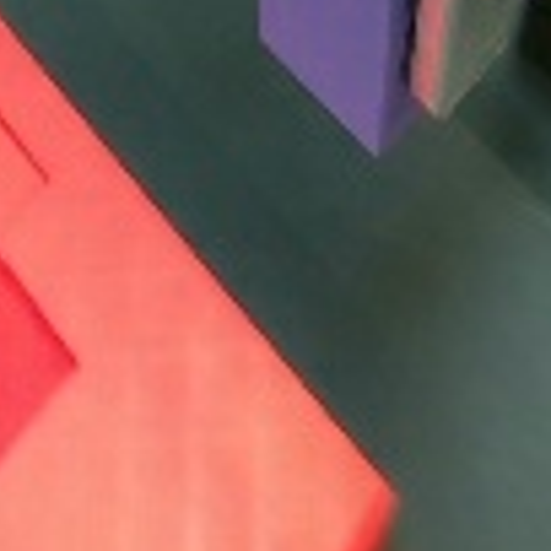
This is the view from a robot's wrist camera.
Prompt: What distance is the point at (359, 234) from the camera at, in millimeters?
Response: Roughly 250 millimeters from the viewpoint.

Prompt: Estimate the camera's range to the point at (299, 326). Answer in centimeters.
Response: Approximately 24.3 centimeters.

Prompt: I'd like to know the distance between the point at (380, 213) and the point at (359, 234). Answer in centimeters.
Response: My estimate is 0.8 centimeters.

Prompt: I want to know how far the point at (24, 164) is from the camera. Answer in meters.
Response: Depth: 0.214 meters.

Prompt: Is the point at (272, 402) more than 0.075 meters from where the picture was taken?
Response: yes

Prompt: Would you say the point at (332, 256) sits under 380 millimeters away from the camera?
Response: yes

